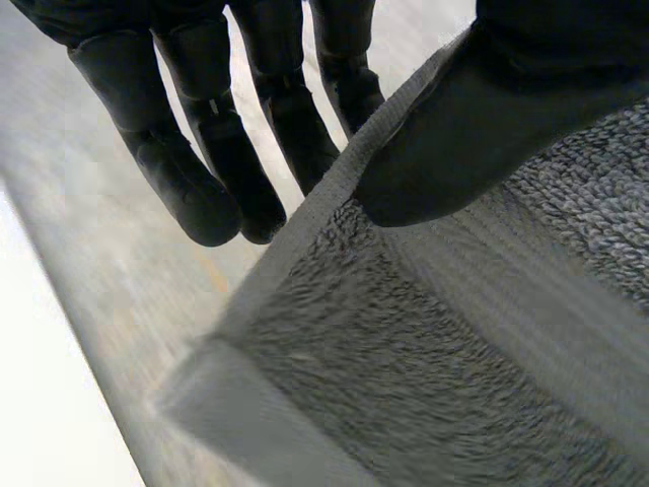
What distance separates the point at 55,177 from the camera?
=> The point at 55,177 sits 0.661 metres from the camera.
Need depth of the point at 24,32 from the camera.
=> Along the camera's viewing axis, the point at 24,32 is 0.718 metres out.
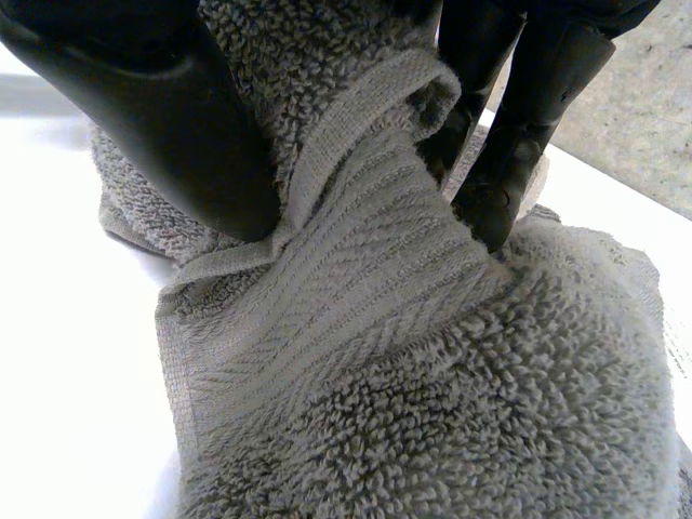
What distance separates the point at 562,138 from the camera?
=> The point at 562,138 sits 0.615 metres from the camera.
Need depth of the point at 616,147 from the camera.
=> Along the camera's viewing axis, the point at 616,147 is 0.575 metres out.
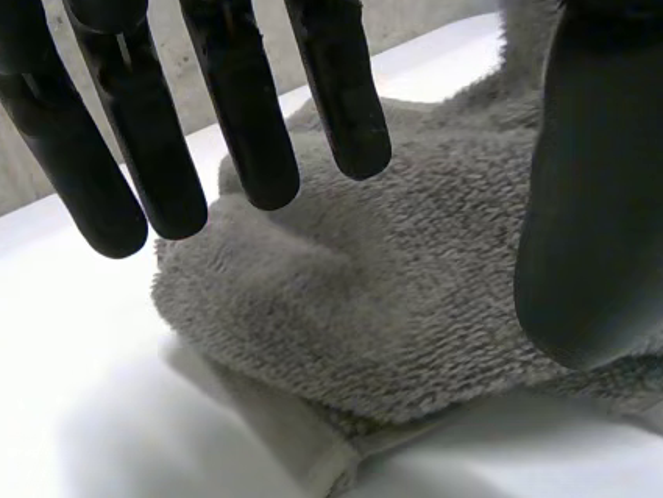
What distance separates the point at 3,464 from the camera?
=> The point at 3,464 sits 0.250 metres from the camera.
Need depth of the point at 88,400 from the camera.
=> Along the camera's viewing axis, the point at 88,400 is 0.279 metres out.
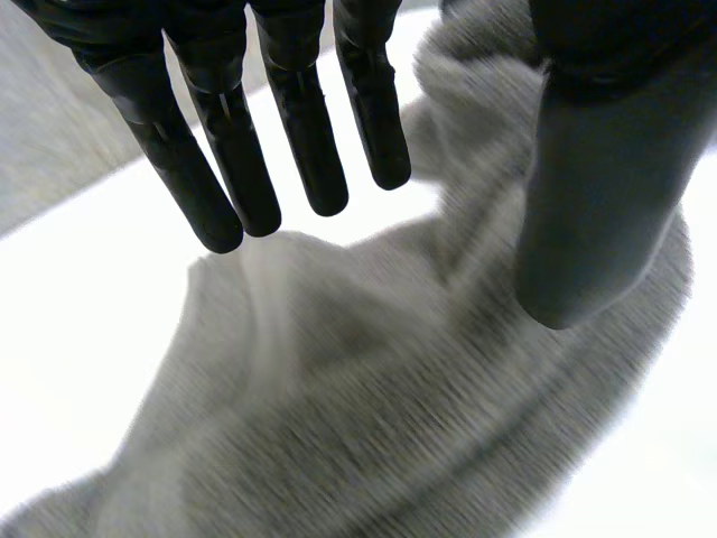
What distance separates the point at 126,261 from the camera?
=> The point at 126,261 sits 0.456 metres from the camera.
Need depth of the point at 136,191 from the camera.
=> Along the camera's viewing axis, the point at 136,191 is 0.583 metres out.
